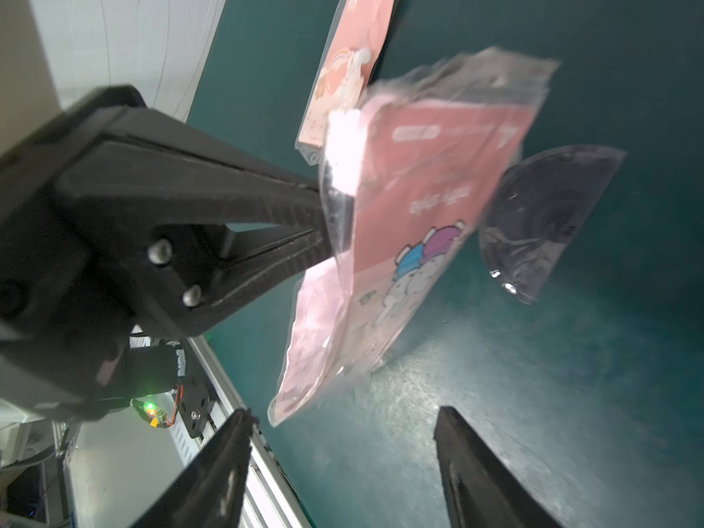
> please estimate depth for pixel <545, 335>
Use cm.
Pixel <545, 335> is at a depth of 19.6 cm.
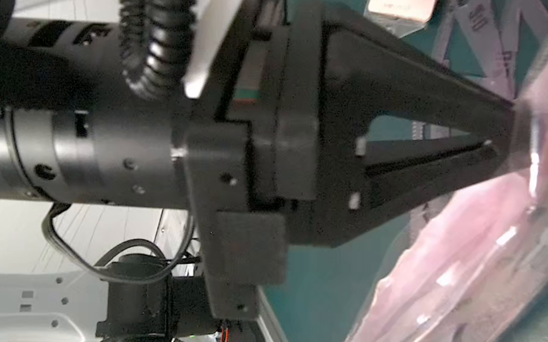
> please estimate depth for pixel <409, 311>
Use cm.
Pixel <409, 311> is at a depth of 18.9 cm.
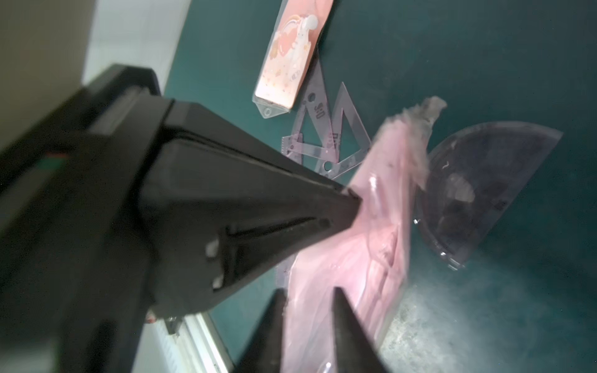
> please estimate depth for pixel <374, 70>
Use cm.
Pixel <374, 70> is at a depth of 20.0 cm.
